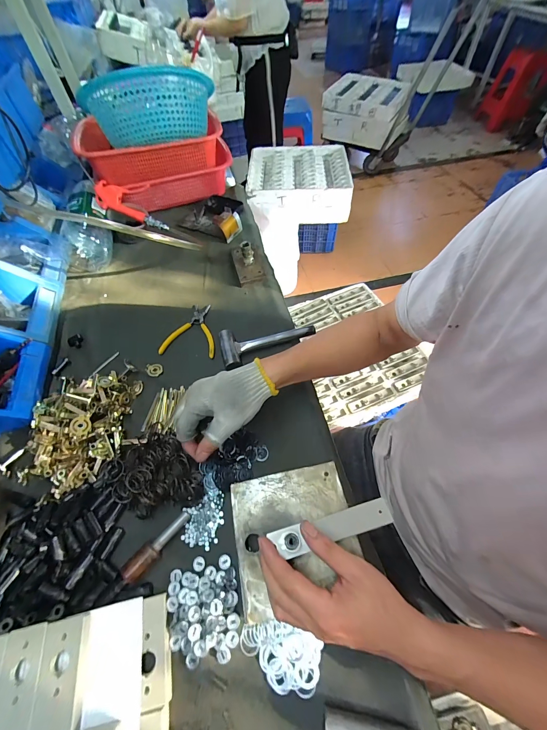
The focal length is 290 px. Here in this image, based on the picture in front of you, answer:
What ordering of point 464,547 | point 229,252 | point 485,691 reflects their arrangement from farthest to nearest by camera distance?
point 229,252
point 464,547
point 485,691

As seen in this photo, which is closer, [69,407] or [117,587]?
[117,587]

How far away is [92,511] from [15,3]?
1.12 m

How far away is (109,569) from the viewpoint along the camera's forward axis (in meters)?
0.36

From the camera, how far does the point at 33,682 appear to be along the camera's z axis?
0.30m

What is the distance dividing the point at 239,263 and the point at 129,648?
2.095ft

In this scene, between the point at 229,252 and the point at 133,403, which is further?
the point at 229,252

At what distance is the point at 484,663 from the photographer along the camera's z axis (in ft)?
0.85

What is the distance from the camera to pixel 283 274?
5.180 feet

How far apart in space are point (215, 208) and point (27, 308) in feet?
1.67

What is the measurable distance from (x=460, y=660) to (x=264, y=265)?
65.1 centimetres

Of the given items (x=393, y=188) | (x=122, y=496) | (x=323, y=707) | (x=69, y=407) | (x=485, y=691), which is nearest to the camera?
(x=485, y=691)

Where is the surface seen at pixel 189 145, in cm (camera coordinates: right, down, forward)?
(-20.4, -53.2, 69.5)

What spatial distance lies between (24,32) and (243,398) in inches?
42.35

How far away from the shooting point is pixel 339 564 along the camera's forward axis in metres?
0.29

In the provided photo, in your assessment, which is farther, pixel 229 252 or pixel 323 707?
pixel 229 252

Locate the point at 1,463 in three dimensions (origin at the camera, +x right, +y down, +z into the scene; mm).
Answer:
(-420, 152, 442)

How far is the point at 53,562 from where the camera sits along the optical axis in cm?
35.7

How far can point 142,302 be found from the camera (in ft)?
2.06

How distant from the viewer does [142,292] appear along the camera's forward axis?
63.9 centimetres

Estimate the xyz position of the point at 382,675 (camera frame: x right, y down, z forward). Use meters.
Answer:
(0.116, 0.331, 0.305)

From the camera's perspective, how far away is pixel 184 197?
790mm

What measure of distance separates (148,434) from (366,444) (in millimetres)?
397
